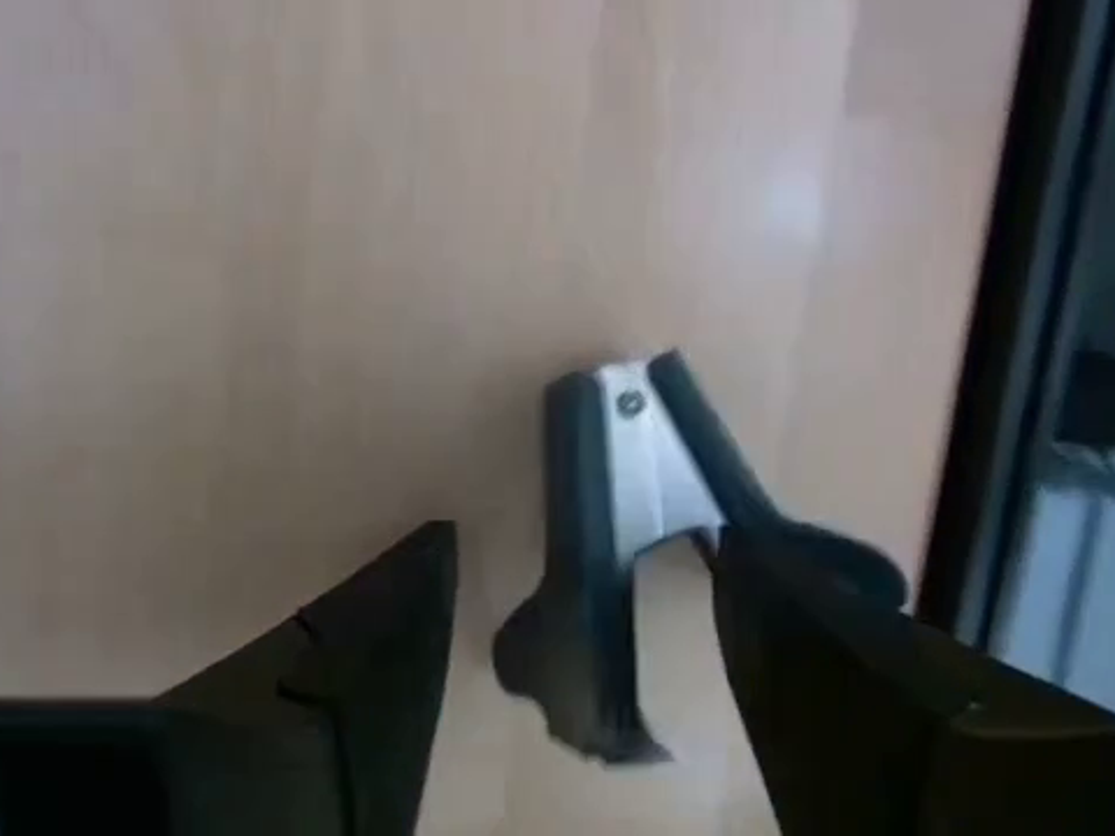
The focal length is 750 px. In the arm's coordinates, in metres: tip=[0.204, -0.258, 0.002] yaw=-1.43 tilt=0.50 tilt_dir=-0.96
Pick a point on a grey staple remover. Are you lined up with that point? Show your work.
Grey staple remover: at (619, 546)
Where the gripper would land: (580, 556)
Error right in the picture ≈ -0.001 m
Error up in the picture ≈ 0.005 m
Picture right, in the arm's axes = (cos(yaw), sin(yaw)) = (cos(-1.43), sin(-1.43)) = (0.140, -0.990)
Picture up, in the arm's axes = (-sin(yaw), cos(yaw)) = (0.990, 0.140)
Move = error right · picture right + error up · picture up = -0.001 · (0.140, -0.990) + 0.005 · (0.990, 0.140) = (0.005, 0.002) m
Target = tip + move = (0.204, -0.258) + (0.005, 0.002) = (0.209, -0.256) m
Length of the move = √(0.005² + 0.002²) = 0.005 m
Lined up (within 0.02 m)? 0.005 < 0.02, so yes
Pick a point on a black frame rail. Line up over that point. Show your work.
Black frame rail: at (1004, 305)
Where the gripper would land: (580, 556)
Error right in the picture ≈ 0.106 m
Error up in the picture ≈ 0.038 m
Picture right, in the arm's axes = (cos(yaw), sin(yaw)) = (cos(-1.43), sin(-1.43)) = (0.140, -0.990)
Picture up, in the arm's axes = (-sin(yaw), cos(yaw)) = (0.990, 0.140)
Move = error right · picture right + error up · picture up = 0.106 · (0.140, -0.990) + 0.038 · (0.990, 0.140) = (0.052, -0.100) m
Target = tip + move = (0.204, -0.258) + (0.052, -0.100) = (0.256, -0.358) m
Length of the move = √(0.052² + (-0.100)²) = 0.113 m
Lined up before moving (within 0.02 m)? 0.113 ≥ 0.02, so no
